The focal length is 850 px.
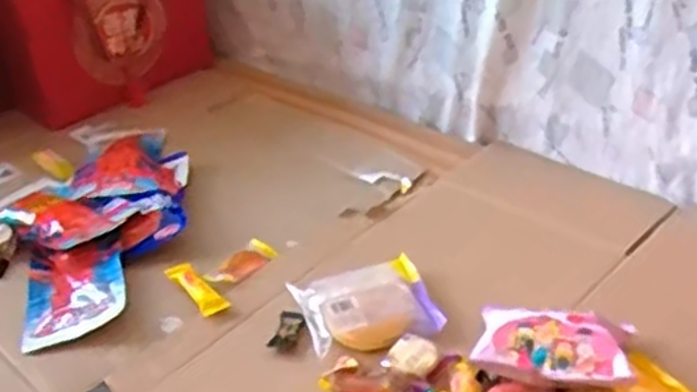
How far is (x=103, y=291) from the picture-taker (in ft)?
2.589

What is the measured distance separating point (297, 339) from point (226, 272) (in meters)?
0.123

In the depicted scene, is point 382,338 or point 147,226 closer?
point 382,338

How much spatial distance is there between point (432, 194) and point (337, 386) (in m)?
0.310

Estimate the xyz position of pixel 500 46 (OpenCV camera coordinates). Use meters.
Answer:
(0.165, -0.162, 0.925)

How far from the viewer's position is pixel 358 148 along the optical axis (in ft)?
3.390

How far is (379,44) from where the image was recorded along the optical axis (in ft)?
3.432

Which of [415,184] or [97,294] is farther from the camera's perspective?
[415,184]

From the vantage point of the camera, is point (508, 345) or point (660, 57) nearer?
point (508, 345)

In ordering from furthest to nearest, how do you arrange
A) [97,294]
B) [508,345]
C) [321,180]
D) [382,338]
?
1. [321,180]
2. [97,294]
3. [382,338]
4. [508,345]

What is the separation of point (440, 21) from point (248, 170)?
0.935 ft

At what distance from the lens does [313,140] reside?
1.066m

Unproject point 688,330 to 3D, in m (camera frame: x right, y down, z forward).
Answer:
(0.282, 0.111, 0.714)

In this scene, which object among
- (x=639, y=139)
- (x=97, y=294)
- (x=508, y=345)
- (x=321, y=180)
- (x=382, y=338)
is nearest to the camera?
(x=508, y=345)

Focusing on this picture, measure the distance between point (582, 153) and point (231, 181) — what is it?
1.295 feet

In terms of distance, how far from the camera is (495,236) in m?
0.875

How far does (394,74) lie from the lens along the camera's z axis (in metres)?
1.048

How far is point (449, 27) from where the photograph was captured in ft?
3.215

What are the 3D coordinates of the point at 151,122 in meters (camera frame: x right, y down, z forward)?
(-0.261, -0.098, 1.121)

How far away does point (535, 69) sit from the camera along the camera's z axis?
908mm

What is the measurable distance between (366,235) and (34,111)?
0.643 meters

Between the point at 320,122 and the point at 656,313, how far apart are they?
0.525 meters

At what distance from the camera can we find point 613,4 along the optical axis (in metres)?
0.817
